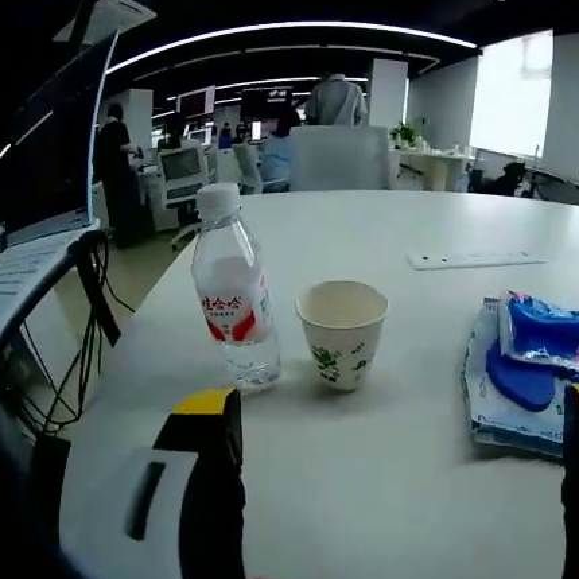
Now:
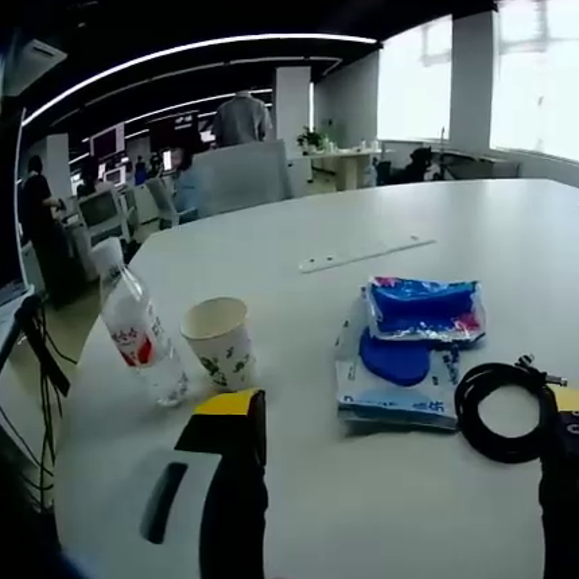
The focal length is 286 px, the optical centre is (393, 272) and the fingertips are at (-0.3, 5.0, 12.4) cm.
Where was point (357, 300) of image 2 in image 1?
[481, 311]
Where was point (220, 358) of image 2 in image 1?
[343, 353]
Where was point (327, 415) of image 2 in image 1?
[452, 432]
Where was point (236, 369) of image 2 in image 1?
[356, 367]
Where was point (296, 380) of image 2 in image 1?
[417, 388]
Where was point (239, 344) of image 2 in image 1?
[370, 340]
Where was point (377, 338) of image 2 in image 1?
[509, 356]
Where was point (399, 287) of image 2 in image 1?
[529, 305]
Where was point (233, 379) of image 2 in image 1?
[347, 376]
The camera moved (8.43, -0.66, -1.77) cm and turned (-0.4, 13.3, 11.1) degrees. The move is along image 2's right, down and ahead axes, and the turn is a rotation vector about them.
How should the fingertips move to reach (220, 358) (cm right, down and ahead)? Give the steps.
Same point in image 1: (343, 353)
Lens distortion: too large to triangulate
Estimated depth ≈ 21.6 cm
Right of the camera ≈ -15.7 cm
Down from the camera ≈ 7.8 cm
Offset = (right, down, depth) − fingertips = (-15.7, 7.8, 21.6) − (-0.3, 5.0, 12.4) = (-15.4, 2.8, 9.2) cm
Would the fingertips close on that exact spot? no
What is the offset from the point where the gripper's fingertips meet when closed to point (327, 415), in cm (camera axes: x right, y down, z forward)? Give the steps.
Same point in image 1: (452, 432)
Lens distortion: too large to triangulate
Estimated depth ≈ 23.4 cm
Right of the camera ≈ -6.0 cm
Down from the camera ≈ 13.1 cm
Offset = (right, down, depth) − fingertips = (-6.0, 13.1, 23.4) − (-0.3, 5.0, 12.4) = (-5.7, 8.1, 11.0) cm
Would the fingertips close on that exact spot? no
